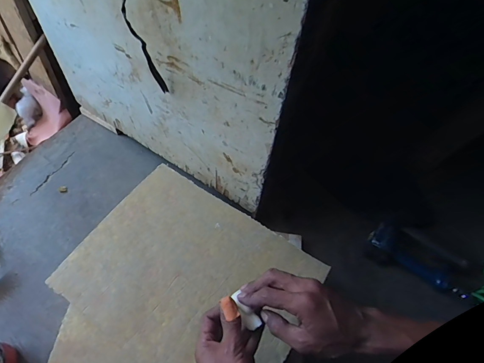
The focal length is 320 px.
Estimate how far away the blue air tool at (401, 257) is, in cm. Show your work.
Opposite edges: (380, 223), (465, 299)
Physical size parallel to the image plane: about 24.8 cm
Apparent size = sqrt((465 - 380)^2 + (299 - 223)^2) = 114 px
Depth = focal length * physical size / apparent size = 320 * 24.8 / 114 = 69.6 cm
